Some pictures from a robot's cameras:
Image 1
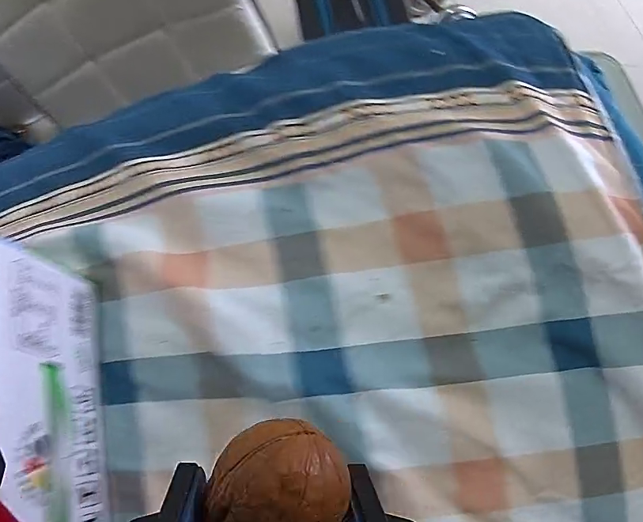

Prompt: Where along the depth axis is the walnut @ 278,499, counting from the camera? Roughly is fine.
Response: 96 mm

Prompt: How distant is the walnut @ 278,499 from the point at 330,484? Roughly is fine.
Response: 13 mm

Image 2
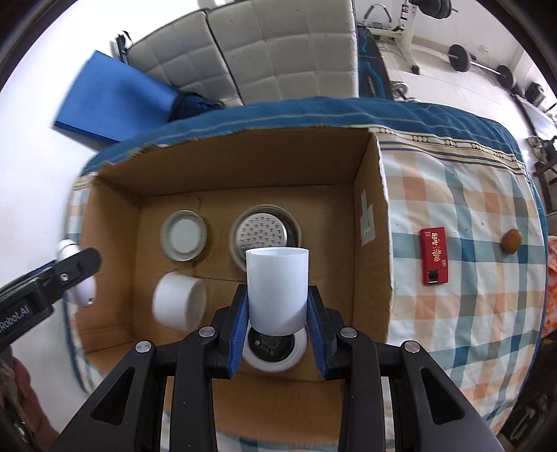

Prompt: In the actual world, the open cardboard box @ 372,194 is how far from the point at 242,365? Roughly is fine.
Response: 231 mm

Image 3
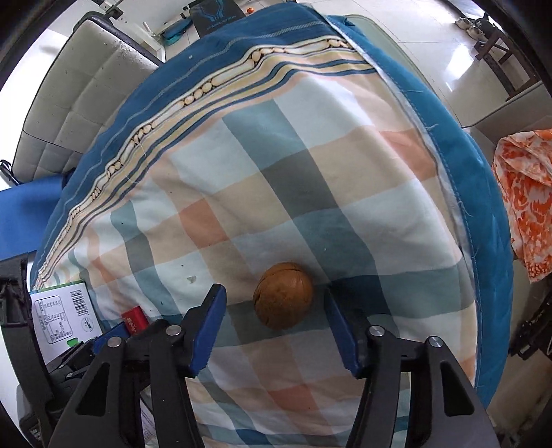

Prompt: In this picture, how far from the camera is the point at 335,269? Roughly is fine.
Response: 106 mm

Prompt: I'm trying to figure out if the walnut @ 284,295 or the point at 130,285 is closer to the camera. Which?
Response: The walnut @ 284,295

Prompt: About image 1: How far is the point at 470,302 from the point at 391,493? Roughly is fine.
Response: 112 mm

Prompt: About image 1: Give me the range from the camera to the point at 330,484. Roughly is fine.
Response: 100 mm

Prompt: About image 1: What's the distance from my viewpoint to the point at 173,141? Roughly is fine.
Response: 324 mm

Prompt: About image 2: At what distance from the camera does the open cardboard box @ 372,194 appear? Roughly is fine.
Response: 152 mm

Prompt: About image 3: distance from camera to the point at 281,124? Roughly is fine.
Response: 92 mm

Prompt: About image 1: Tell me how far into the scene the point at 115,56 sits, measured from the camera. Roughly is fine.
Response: 662 mm

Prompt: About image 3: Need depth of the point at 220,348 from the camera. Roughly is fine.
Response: 135 mm

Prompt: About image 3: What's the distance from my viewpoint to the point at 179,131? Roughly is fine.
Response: 111 mm

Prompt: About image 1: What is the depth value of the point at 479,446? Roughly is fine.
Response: 236 mm

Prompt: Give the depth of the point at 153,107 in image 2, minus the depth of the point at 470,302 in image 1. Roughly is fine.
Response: 303 mm

